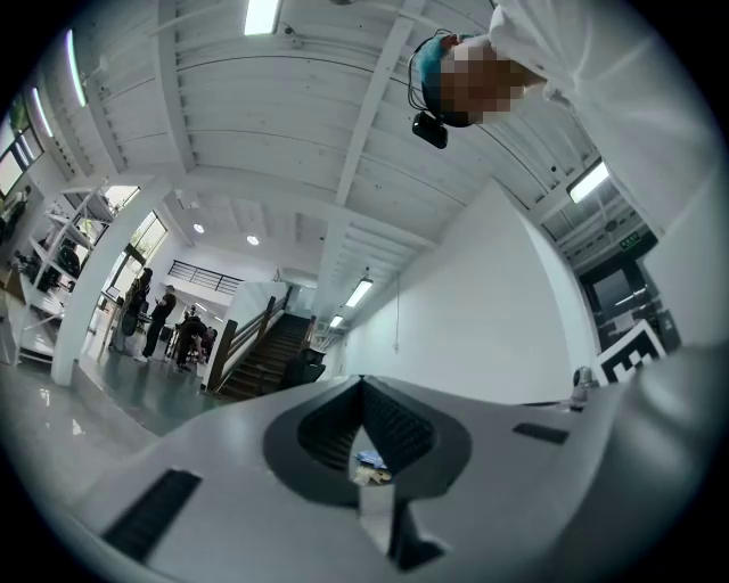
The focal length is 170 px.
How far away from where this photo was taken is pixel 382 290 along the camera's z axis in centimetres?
348.8

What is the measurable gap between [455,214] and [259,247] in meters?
6.557

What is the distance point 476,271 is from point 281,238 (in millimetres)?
5751

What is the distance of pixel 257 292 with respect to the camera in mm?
3451

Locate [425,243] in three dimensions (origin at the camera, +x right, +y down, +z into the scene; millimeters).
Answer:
(715, -582, 1920)

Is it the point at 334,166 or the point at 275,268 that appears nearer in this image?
the point at 334,166

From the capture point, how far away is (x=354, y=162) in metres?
1.230

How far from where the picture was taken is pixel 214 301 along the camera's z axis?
5.081 meters

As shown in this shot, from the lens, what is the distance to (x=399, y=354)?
2193 mm

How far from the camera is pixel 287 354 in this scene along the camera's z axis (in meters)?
3.830

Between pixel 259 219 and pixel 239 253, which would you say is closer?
pixel 259 219

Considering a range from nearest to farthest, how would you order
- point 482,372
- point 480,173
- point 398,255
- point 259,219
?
1. point 482,372
2. point 480,173
3. point 398,255
4. point 259,219

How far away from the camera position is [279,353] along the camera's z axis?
376.1cm

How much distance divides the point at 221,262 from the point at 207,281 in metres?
0.910

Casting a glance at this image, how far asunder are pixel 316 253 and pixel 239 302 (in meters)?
3.617

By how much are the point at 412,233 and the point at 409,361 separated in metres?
1.488

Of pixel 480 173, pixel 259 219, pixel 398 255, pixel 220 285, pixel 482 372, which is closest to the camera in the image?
pixel 482 372

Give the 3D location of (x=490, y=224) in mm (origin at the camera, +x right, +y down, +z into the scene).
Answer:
(1070, -577, 1220)

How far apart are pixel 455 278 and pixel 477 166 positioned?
107.9 cm

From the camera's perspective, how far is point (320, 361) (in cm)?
171.3

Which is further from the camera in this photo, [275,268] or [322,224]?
[275,268]

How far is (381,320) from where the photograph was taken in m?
3.168

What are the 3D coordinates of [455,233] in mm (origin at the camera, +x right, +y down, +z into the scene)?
(968, -628, 1669)
